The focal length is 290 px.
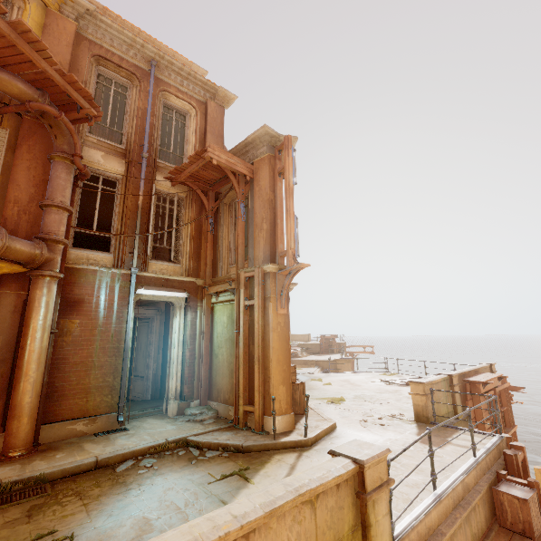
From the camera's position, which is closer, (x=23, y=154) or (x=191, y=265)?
(x=23, y=154)

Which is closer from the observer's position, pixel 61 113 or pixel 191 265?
pixel 61 113

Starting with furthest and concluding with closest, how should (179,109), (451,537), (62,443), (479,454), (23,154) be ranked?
(179,109)
(23,154)
(62,443)
(479,454)
(451,537)

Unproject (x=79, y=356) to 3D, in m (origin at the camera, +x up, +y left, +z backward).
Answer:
(-2.32, 5.17, -7.96)

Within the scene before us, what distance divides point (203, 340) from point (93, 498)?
533 centimetres

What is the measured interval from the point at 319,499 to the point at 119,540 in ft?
9.80

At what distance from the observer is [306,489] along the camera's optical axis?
2.90 meters

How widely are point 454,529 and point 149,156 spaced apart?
40.6 ft

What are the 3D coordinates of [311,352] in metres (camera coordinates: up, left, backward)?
(-9.43, -4.73, -33.62)

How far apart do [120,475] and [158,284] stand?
5.31 meters

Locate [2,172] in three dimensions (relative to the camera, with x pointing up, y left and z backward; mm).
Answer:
(2498, 6824, -7506)

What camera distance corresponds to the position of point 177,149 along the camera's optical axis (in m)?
11.7

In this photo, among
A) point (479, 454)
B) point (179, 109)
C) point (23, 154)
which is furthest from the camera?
point (179, 109)

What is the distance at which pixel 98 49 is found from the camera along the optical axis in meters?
9.87

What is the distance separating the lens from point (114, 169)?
968 cm

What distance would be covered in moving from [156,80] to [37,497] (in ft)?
41.6

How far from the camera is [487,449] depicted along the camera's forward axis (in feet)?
21.5

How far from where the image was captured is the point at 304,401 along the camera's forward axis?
945 centimetres

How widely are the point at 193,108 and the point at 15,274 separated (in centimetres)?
887

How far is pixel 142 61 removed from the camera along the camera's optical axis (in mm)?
10766

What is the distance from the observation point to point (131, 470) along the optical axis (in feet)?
19.9

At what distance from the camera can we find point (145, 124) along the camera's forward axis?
10.5 meters
